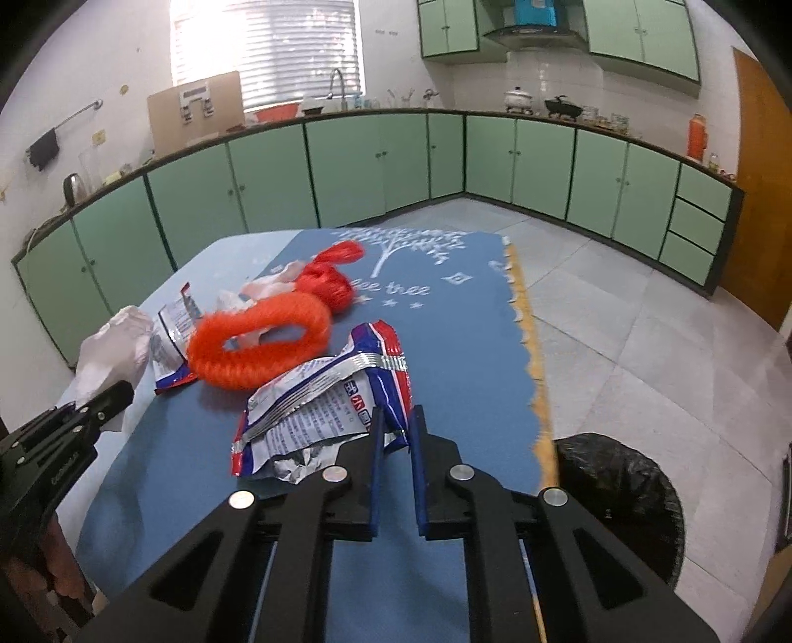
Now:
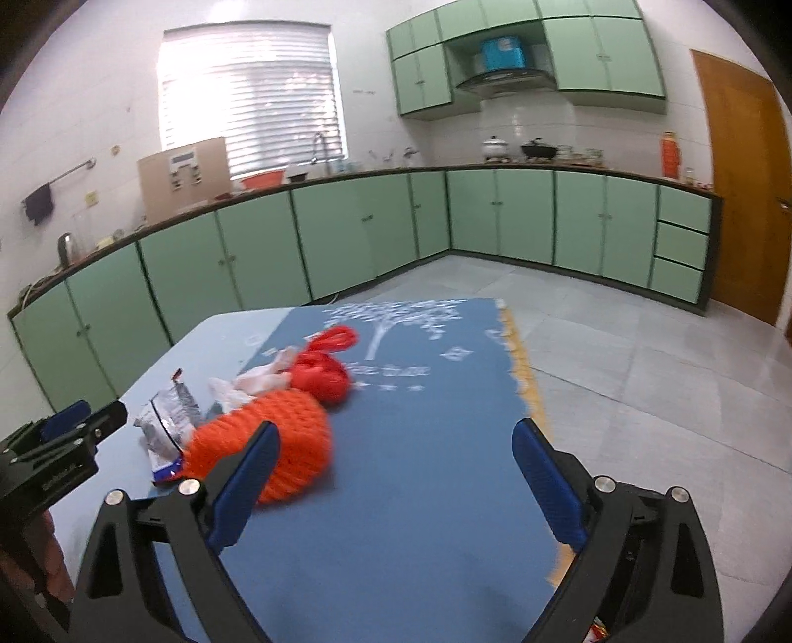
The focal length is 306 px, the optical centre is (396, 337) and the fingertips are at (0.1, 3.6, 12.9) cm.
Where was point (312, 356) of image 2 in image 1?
[319, 268]
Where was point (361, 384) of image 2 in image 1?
[363, 298]
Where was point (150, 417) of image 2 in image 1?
[157, 327]
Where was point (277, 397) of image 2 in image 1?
[283, 298]
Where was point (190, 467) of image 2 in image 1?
[193, 361]
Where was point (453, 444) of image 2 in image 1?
[447, 357]
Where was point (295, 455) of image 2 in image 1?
[296, 344]
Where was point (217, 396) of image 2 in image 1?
[223, 307]
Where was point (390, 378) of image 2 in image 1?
[392, 295]
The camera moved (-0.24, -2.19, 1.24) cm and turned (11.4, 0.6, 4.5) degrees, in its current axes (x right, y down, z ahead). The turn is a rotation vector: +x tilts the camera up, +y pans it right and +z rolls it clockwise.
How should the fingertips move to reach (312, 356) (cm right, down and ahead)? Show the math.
In image 1: (319, 268)
Lens distortion: too large to triangulate
Depth ≈ 27.8 cm
Right of the camera ≈ -7.8 cm
Down from the camera ≈ 1.8 cm
Offset = (right, down, depth) − fingertips = (-7.8, 1.8, 27.8) − (0.1, 3.6, 12.9) = (-7.9, -1.8, 14.9) cm
Between the fingers? no
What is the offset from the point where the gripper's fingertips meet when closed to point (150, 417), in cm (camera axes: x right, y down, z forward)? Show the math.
In image 1: (157, 327)
Lens distortion: too large to triangulate
Depth ≈ 21.4 cm
Right of the camera ≈ -23.6 cm
Down from the camera ≈ 7.7 cm
Offset = (right, down, depth) − fingertips = (-23.6, 7.7, 21.4) − (0.1, 3.6, 12.9) = (-23.7, 4.1, 8.5) cm
Between the fingers? no
